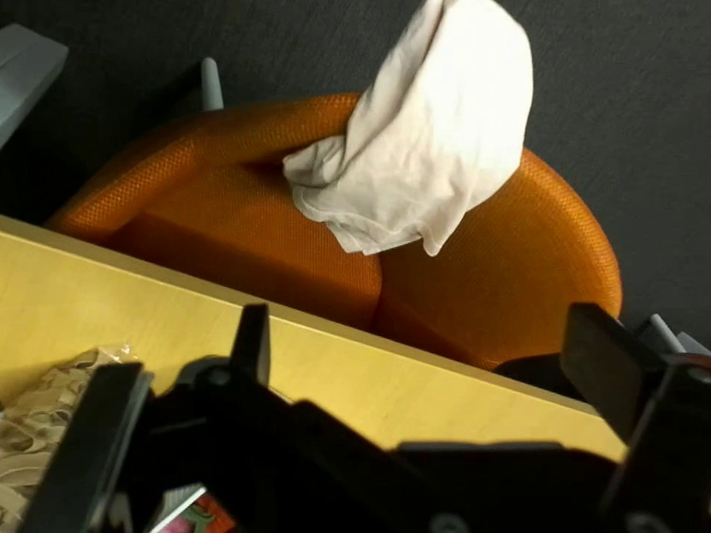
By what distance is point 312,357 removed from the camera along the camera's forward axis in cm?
58.0

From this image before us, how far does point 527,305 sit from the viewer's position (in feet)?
2.178

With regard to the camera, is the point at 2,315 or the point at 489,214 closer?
the point at 2,315

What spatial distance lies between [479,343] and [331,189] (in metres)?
0.420

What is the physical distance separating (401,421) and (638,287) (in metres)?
1.489

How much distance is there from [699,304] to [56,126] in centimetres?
208.2

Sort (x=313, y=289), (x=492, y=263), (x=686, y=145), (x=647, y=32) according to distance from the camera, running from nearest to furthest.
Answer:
(x=492, y=263)
(x=313, y=289)
(x=647, y=32)
(x=686, y=145)

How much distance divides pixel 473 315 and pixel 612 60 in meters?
1.003

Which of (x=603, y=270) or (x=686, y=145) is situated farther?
(x=686, y=145)

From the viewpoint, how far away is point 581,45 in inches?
53.76

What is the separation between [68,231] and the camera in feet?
1.812

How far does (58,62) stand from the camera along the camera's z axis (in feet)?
3.224

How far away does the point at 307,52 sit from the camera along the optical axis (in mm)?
1196

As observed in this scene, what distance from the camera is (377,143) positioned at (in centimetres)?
42.2

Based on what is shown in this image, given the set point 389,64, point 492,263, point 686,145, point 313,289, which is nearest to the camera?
point 389,64

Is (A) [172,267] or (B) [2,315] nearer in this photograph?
(B) [2,315]

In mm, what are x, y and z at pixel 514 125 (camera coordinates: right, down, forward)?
(122, -109, 428)

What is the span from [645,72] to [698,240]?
0.657 m

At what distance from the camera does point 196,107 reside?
3.908 ft

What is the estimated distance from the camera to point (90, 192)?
21.78 inches

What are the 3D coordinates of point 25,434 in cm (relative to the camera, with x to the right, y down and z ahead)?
(-27.5, 14.0, 43.8)

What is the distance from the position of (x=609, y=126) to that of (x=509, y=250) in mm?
1104

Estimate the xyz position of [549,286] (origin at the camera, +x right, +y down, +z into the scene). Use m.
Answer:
(0.214, 0.022, 0.618)
